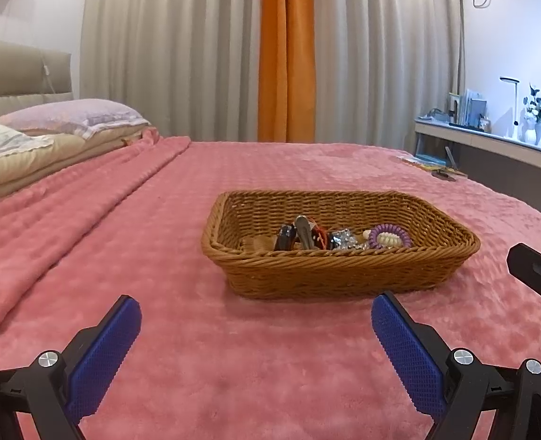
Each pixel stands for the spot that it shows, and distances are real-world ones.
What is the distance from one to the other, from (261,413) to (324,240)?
18.9 centimetres

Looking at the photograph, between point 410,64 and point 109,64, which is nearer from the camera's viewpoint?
point 109,64

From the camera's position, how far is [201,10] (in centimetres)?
162.3

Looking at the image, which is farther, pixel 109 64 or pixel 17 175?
pixel 109 64

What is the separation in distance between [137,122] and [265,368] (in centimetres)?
131.1

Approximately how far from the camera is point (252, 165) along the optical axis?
856 millimetres

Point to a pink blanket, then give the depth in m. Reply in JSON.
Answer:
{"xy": [210, 399], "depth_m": 0.160}

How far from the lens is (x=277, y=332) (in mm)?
226

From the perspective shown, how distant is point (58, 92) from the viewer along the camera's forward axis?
1.18m

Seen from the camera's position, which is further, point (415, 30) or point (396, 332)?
point (415, 30)

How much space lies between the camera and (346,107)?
77.98 inches

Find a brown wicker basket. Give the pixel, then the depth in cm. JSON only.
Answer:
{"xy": [339, 276], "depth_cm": 25.1}

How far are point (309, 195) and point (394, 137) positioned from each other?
2.02 metres

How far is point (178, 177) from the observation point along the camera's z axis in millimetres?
700

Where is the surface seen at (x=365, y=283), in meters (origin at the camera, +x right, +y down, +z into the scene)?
(0.090, 0.060, 0.261)

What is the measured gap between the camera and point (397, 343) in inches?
3.46

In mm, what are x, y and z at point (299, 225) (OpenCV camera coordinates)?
(30, 5, 298)

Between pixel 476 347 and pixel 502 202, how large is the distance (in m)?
0.67

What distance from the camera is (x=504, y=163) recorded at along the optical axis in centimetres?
153.0

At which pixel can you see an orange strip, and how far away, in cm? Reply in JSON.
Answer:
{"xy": [294, 31], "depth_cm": 174.4}
